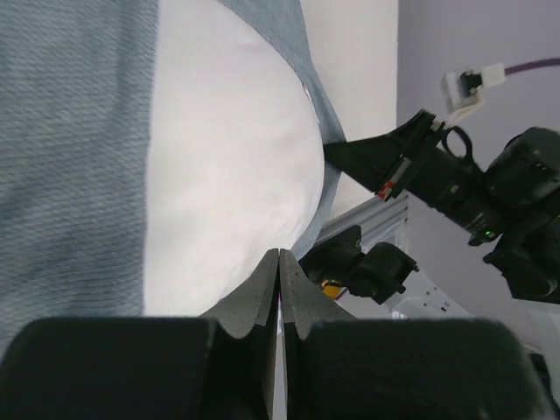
> Quick one: the spot at (x=136, y=384) or the spot at (x=332, y=83), which is farther out from the camera? Answer in a sentence.
The spot at (x=332, y=83) is deeper.
> how much further back is the spot at (x=402, y=81) compared to the spot at (x=405, y=380)
Give it in cm. Tell me briefly.
Roughly 71.9 centimeters farther from the camera.
> Between the spot at (x=378, y=184) and the spot at (x=528, y=262), which is further from where the shot was taken? Answer in a sentence.
The spot at (x=378, y=184) is deeper.
